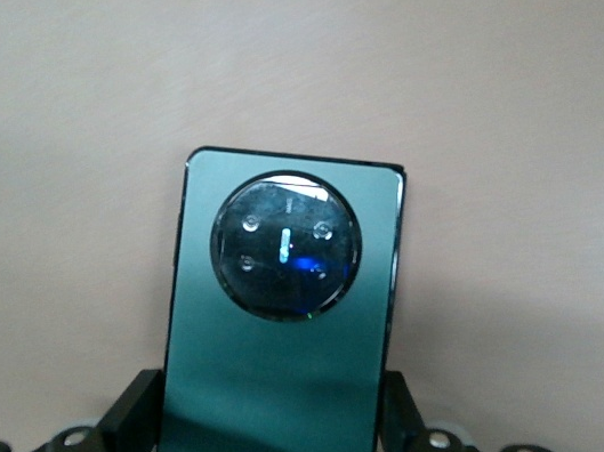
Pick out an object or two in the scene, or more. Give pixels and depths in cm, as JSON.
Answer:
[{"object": "dark green phone", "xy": [283, 341], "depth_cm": 13.8}]

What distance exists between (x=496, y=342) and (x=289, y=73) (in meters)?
0.120

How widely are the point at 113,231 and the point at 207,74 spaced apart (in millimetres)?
65

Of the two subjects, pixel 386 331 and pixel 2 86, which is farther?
pixel 2 86

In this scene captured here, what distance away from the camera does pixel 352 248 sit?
0.134m

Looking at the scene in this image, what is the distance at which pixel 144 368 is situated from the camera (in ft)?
0.524

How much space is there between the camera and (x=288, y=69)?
0.512ft

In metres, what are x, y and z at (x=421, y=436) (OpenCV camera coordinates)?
(0.030, 0.054, 0.111)

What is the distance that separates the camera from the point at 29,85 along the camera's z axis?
159mm

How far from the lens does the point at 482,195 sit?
15.5 cm

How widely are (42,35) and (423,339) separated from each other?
0.573 feet

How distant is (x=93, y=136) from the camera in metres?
0.159

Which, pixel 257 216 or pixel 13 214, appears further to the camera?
pixel 13 214

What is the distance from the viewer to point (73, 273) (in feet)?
0.524

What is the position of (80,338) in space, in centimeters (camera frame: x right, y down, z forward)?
(-8.1, 4.1, 16.0)

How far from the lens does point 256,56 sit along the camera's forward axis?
156 mm

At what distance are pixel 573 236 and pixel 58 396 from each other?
0.638 feet
